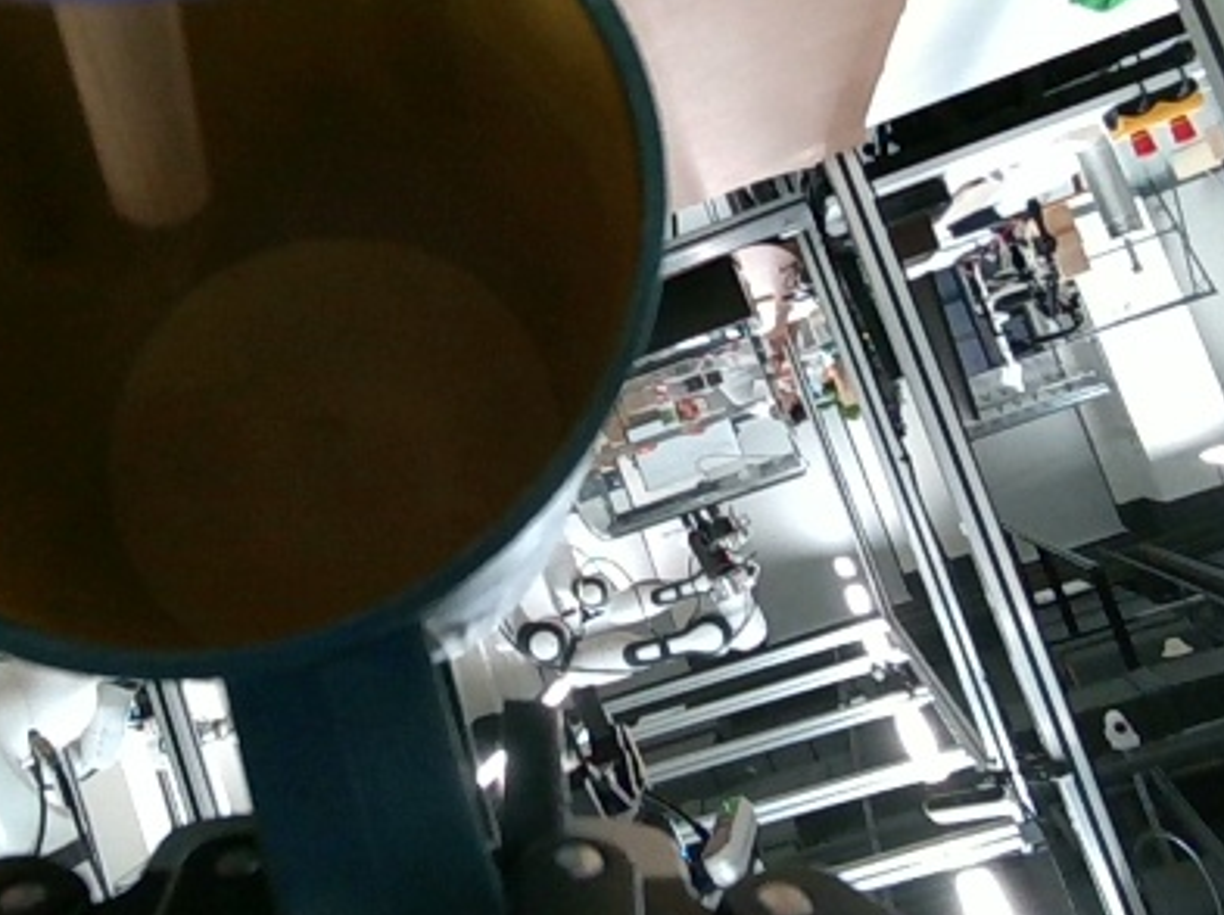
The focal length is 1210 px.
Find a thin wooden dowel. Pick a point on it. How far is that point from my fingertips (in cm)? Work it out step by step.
Where the fingertips would meet: pixel (435, 812), depth ≈ 16.4 cm
Thin wooden dowel: pixel (144, 110), depth ≈ 13.6 cm
Ahead = object depth − fingertip depth = 13.6 − 16.4 = -2.8 cm
Right of the fingertips ≈ -3.1 cm
Down from the fingertips ≈ -9.0 cm
Total distance = √(ahead² + right² + down²) = √((-2.8)² + (-3.1)² + (-9.0)²) = 9.9 cm
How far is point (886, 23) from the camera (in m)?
1.141
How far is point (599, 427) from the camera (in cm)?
10.5
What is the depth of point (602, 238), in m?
0.129
